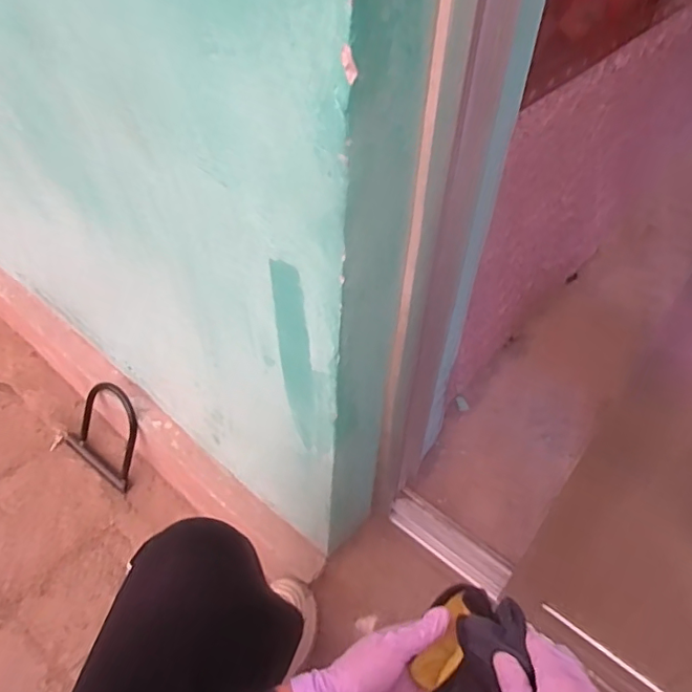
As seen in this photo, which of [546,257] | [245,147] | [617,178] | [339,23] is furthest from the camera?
[617,178]

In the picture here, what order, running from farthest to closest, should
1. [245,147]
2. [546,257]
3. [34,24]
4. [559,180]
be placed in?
[546,257] > [559,180] > [34,24] > [245,147]

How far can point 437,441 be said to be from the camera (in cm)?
108.4

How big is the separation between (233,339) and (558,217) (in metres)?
0.718

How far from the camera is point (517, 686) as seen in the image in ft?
1.426

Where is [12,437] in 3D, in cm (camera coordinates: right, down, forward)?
(-71.8, 19.7, 126.6)

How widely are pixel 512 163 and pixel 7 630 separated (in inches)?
43.09

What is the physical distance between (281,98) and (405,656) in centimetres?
43.8

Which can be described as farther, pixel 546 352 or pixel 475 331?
pixel 546 352

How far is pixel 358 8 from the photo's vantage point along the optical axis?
1.166 feet

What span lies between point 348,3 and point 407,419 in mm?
516

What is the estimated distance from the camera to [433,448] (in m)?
1.072

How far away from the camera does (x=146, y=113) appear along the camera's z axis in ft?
1.864

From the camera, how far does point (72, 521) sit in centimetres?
110.5

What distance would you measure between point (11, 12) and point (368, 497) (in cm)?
75.7

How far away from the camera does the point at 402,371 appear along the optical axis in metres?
0.688

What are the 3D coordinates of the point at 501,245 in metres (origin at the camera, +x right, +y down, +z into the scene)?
(0.255, -0.164, 0.962)

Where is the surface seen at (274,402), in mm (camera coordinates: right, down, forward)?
(-89, 70, 732)

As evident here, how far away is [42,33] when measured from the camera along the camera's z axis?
0.616 metres

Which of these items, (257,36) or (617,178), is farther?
(617,178)

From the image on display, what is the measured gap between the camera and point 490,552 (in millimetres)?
920

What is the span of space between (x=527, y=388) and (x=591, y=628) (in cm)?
51.5
